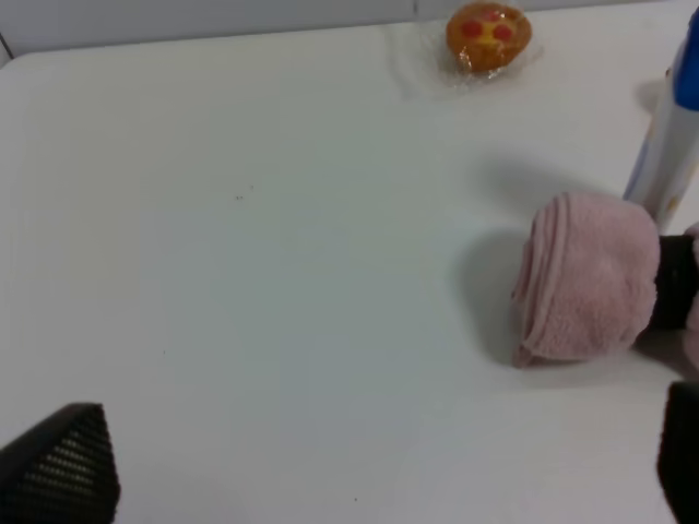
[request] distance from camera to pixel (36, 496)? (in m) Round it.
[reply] approx. 0.09 m
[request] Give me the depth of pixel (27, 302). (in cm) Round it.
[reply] approx. 42 cm
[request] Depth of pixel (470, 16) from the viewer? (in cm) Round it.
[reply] approx. 52 cm
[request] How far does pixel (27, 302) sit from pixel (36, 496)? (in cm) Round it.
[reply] approx. 36 cm
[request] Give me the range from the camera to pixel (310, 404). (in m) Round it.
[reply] approx. 0.37 m
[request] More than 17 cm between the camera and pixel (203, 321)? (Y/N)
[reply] Y
